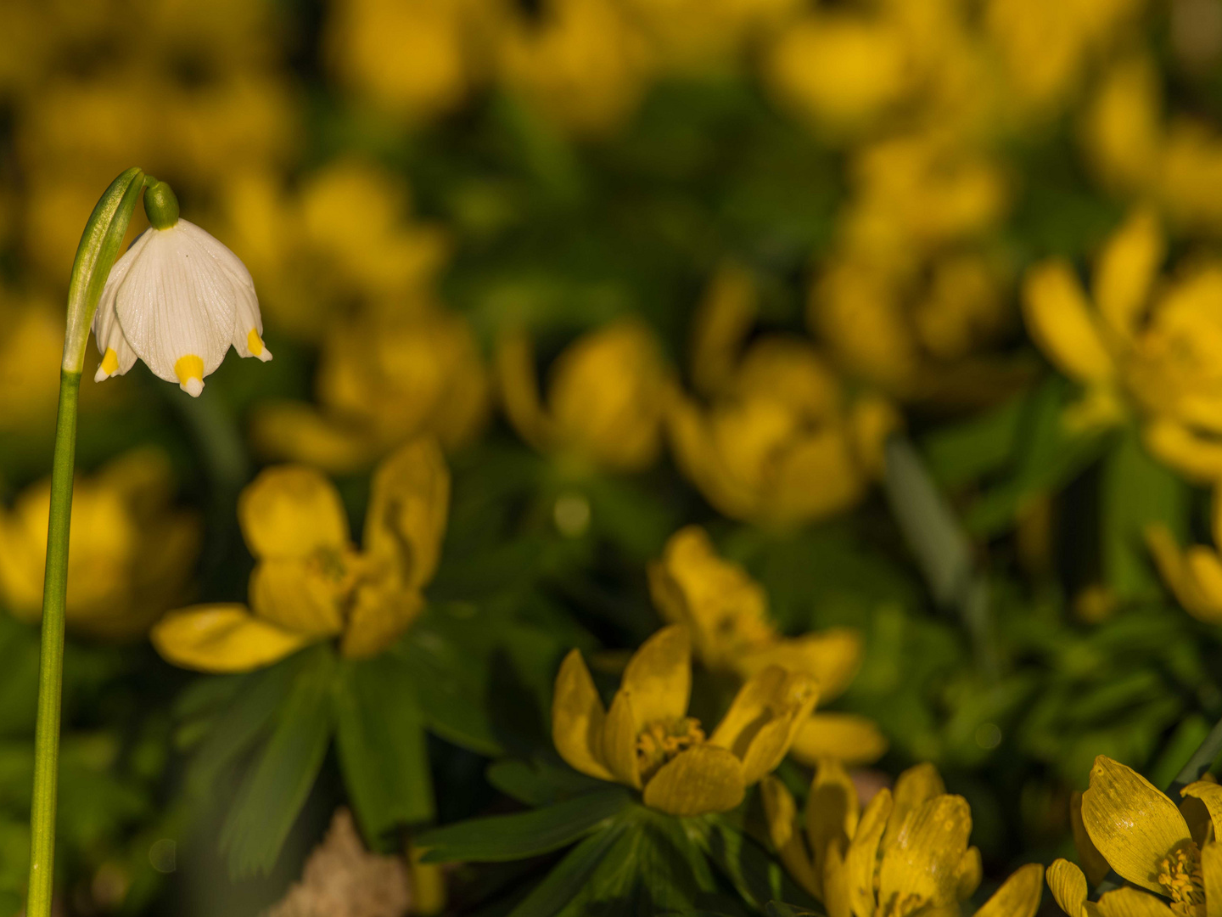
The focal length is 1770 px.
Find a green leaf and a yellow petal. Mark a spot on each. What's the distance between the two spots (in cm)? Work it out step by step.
Green leaf: at (281, 769), depth ≈ 22.7 cm
Yellow petal: at (222, 639), depth ≈ 22.9 cm
Gap across the image ≈ 1.8 cm
Depth gap = 22.9 - 22.7 = 0.2 cm
Total distance = √(gap across the image² + depth gap²) = √(1.8² + 0.2²) = 1.8 cm
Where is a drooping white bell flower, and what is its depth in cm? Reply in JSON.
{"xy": [176, 301], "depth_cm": 19.5}
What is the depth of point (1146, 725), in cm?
24.9
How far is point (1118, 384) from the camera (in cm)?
27.4
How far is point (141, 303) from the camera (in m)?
0.195
